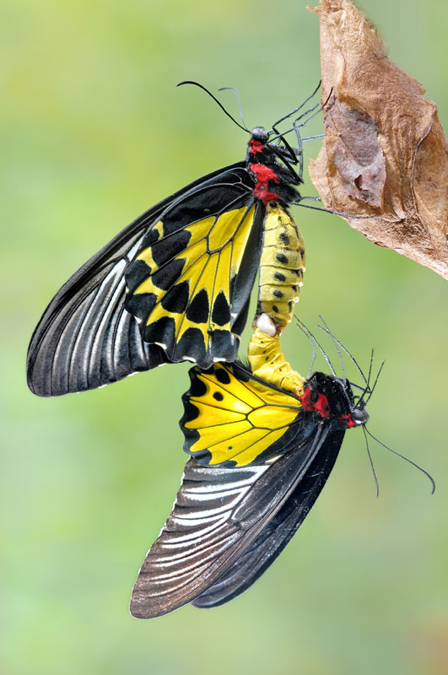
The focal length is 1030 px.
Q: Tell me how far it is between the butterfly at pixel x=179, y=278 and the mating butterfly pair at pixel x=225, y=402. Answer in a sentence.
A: The straight-line distance between the butterfly at pixel x=179, y=278 and the mating butterfly pair at pixel x=225, y=402 is 33 mm.
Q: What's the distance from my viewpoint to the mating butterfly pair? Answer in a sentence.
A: The photo places the mating butterfly pair at a depth of 258 mm.
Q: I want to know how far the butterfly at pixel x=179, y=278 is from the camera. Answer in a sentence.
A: The camera is separated from the butterfly at pixel x=179, y=278 by 259 mm.
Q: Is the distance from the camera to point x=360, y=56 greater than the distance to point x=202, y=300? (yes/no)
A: No
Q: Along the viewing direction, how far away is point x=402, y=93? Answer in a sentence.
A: Point x=402, y=93 lies at roughly 227 mm from the camera.
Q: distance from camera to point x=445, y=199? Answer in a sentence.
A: Looking through the camera, point x=445, y=199 is about 226 mm away.
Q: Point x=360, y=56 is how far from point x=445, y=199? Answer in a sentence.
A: Between point x=445, y=199 and point x=360, y=56, the distance is 36 mm.
